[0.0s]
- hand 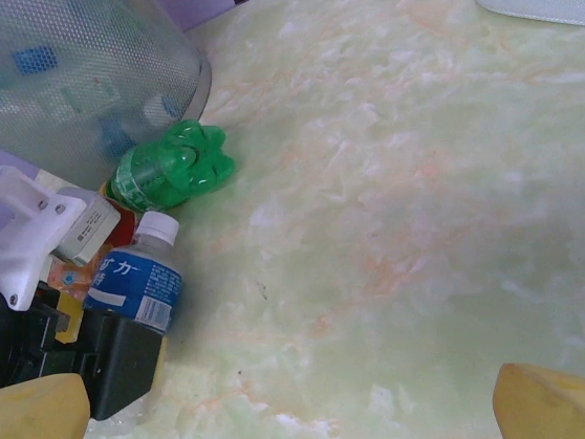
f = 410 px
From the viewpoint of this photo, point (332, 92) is 13.5 in away.
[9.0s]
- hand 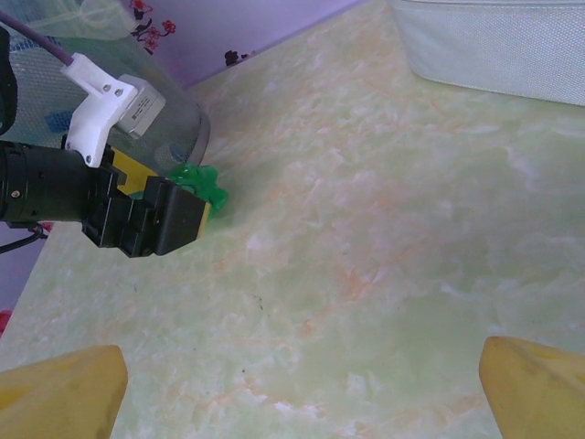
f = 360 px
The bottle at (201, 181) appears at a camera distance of 13.8 in.
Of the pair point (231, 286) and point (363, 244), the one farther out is point (231, 286).
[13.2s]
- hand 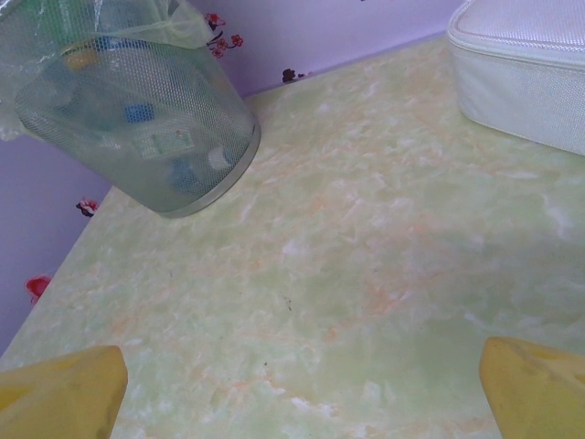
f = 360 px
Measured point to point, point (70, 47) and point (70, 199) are 18.7 in apart.
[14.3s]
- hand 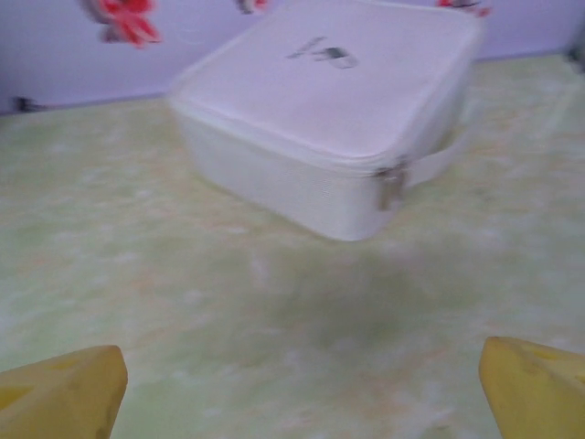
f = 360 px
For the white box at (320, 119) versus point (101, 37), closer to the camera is the white box at (320, 119).
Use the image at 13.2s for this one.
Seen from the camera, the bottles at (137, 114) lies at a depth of 15.0 in.
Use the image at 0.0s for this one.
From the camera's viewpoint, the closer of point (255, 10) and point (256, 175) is point (256, 175).
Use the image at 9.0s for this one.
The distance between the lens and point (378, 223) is 11.2 in.
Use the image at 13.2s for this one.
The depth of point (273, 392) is 11.5 in.
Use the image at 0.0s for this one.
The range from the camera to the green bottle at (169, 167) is 12.8 in.
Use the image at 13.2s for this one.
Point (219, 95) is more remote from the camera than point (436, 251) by 6.4 in.
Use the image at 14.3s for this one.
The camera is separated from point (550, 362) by 2.9 in.
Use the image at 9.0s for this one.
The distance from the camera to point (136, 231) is 10.8 in.
